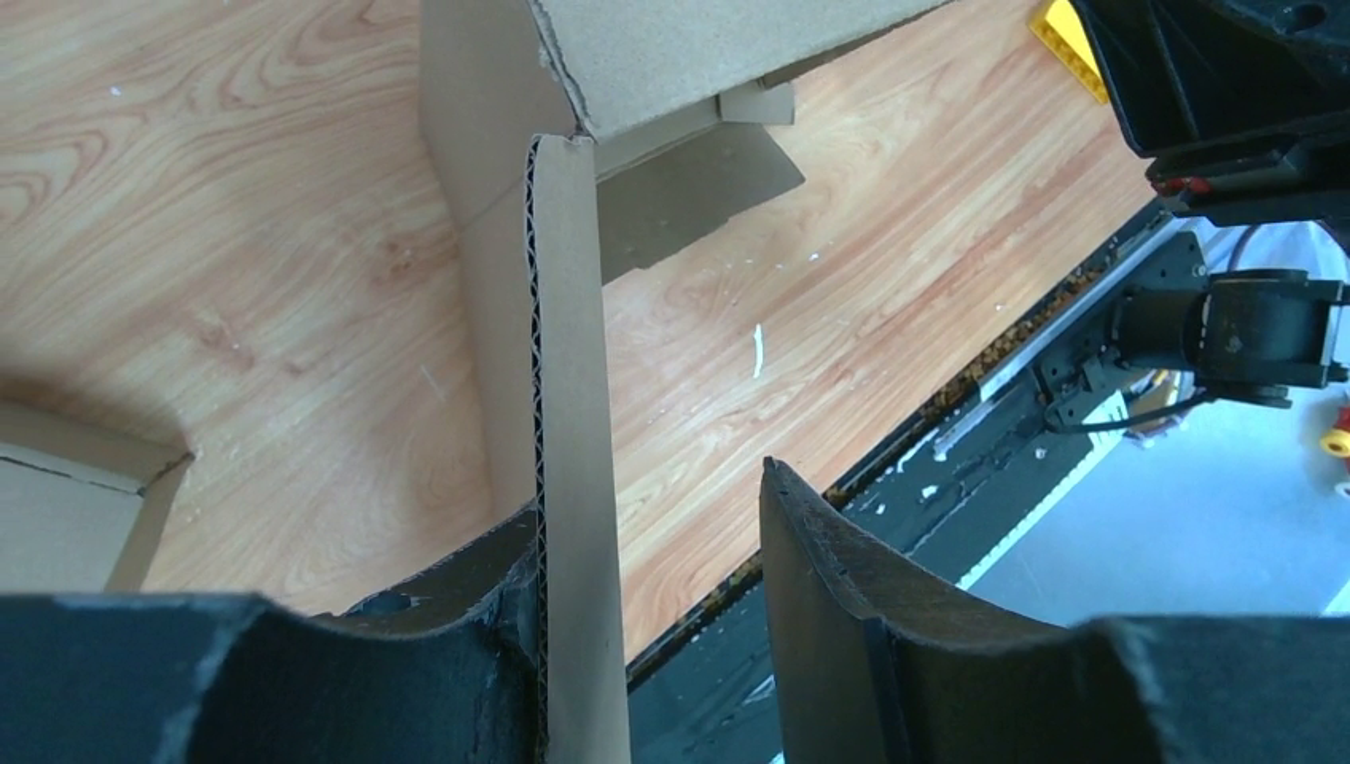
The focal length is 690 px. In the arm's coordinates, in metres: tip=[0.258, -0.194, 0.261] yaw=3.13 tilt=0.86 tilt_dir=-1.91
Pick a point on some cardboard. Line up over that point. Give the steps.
Cardboard: pixel (91, 481)
Where the gripper would land: (523, 378)
Offset right in the image ≈ -0.176 m
Offset up in the image ≈ -0.033 m
Image right, in the arm's axes = (cos(yaw), sin(yaw)) = (cos(3.13), sin(3.13)) = (-1.000, 0.012)
Image up, in the arm's axes = (-sin(yaw), cos(yaw)) = (-0.012, -1.000)
Move = offset right × image right + offset up × image up = -0.176 × (-1.000, 0.012) + (-0.033) × (-0.012, -1.000) = (0.176, 0.031) m
New position = tip + move = (0.258, -0.194) + (0.176, 0.031) = (0.434, -0.163) m
Distance to move = √(0.176² + 0.031²) = 0.179 m
Lined up to begin with (within 0.02 m)? 0.179 ≥ 0.02, so no
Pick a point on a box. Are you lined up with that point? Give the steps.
Box: pixel (602, 102)
Where the gripper would land: (523, 378)
Offset right in the image ≈ -0.019 m, after correcting for the viewing angle (in raw pixels, the point is right of the landing spot)
Offset up in the image ≈ 0.073 m
Image right, in the arm's axes = (cos(yaw), sin(yaw)) = (cos(3.13), sin(3.13)) = (-1.000, 0.012)
Image up, in the arm's axes = (-sin(yaw), cos(yaw)) = (-0.012, -1.000)
Move = offset right × image right + offset up × image up = -0.019 × (-1.000, 0.012) + 0.073 × (-0.012, -1.000) = (0.018, -0.073) m
New position = tip + move = (0.258, -0.194) + (0.018, -0.073) = (0.276, -0.267) m
Distance to move = √(0.018² + (-0.073)²) = 0.075 m
Lined up (within 0.02 m)? 0.075 ≥ 0.02, so no
